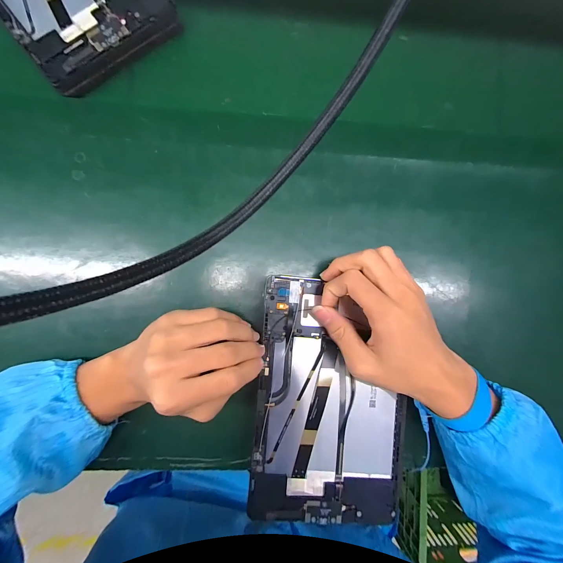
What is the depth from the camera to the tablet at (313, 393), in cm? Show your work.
Edges: (319, 279), (299, 520)
Actual size across the line of sight ~ 24.8 cm
Size in the image = sqrt((319 - 299)**2 + (520 - 279)**2) = 242 px
Focal length ~ 270 px
Depth = focal length * actual size / size in the image = 270 * 24.8 / 242 = 27.7 cm
